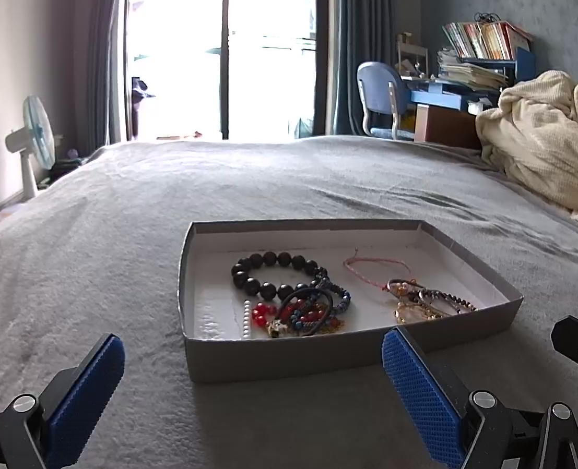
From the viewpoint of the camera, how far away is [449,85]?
1.435 meters

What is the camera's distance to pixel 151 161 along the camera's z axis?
745 millimetres

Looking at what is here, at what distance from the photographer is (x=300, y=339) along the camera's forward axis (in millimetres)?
177

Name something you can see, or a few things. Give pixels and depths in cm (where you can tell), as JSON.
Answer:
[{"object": "fan", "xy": [32, 144], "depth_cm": 119.9}, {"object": "black bead bracelet", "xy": [273, 273]}, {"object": "pink cord bracelet", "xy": [375, 265]}, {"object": "shallow grey cardboard tray", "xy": [307, 359], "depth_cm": 18.6}, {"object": "cream blanket", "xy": [568, 156]}]

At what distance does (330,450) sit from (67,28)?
2.806 m

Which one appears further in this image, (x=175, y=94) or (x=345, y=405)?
(x=175, y=94)

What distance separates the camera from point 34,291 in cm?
23.0

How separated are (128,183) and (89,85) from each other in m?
1.998

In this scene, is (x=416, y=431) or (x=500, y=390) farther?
(x=500, y=390)

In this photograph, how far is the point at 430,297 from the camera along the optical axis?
293 millimetres

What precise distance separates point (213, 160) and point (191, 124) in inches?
86.80

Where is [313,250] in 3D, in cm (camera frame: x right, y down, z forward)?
(2.7, 1.8, 36.6)

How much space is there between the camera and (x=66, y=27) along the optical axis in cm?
160.9

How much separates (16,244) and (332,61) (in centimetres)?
253.5

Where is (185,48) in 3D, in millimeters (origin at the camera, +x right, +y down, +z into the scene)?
(-863, -1654, 2383)

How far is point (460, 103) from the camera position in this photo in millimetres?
1335

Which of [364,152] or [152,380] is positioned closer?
[152,380]

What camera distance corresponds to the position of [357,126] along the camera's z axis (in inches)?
90.15
